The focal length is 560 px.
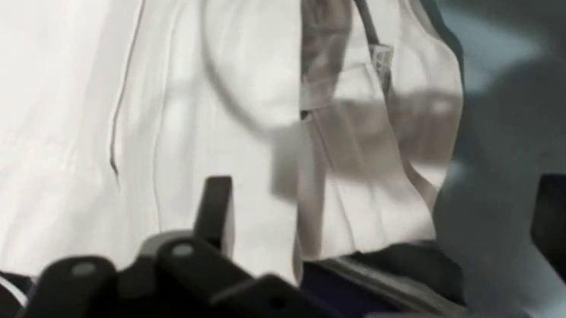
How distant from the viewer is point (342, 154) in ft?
0.963

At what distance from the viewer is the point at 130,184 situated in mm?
303

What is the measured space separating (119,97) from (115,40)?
36 mm

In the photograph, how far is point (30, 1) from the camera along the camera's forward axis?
1.070 ft

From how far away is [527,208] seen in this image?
0.312 m

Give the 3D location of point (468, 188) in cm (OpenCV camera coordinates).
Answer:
(10.5, 1.6, 31.7)

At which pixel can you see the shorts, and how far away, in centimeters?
(21, 74), 32.7 centimeters

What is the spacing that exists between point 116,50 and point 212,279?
9.61 inches

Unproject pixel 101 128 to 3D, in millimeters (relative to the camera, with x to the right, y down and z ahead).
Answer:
(-104, -17, 319)

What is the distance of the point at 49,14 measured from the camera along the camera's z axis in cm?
32.8

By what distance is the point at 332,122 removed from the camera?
29.4cm

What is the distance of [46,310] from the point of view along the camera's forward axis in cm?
9.6

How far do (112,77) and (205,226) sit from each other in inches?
8.49

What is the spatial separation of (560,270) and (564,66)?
0.612ft

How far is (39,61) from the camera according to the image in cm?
32.8
